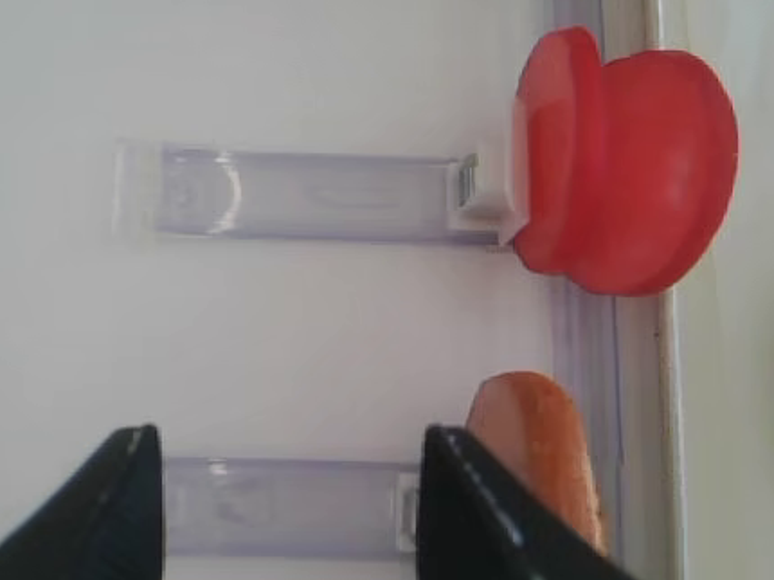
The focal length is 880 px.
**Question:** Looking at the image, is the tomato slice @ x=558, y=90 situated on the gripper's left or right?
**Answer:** Easy: right.

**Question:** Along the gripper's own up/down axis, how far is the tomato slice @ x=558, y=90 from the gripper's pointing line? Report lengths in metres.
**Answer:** Estimate: 0.018 m up.

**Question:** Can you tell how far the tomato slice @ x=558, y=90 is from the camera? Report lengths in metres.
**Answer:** Roughly 0.273 m from the viewpoint.

